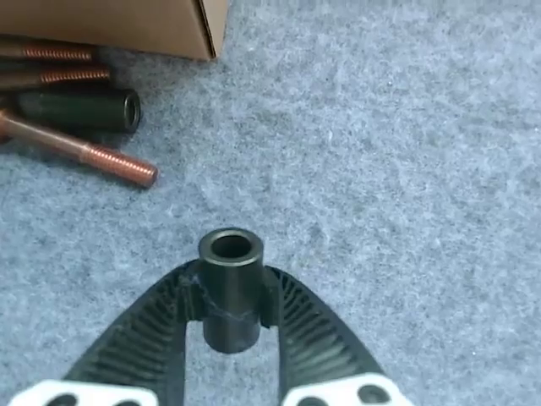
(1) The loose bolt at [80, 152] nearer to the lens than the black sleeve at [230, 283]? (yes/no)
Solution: No
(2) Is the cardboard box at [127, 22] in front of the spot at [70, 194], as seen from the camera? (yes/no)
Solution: Yes
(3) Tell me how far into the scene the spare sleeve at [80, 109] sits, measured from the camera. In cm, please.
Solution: Somewhere near 15.5 centimetres.
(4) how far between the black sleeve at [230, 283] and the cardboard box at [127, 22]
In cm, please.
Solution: My estimate is 10.7 centimetres.
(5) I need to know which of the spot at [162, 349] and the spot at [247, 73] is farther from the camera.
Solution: The spot at [247, 73] lies farther out.
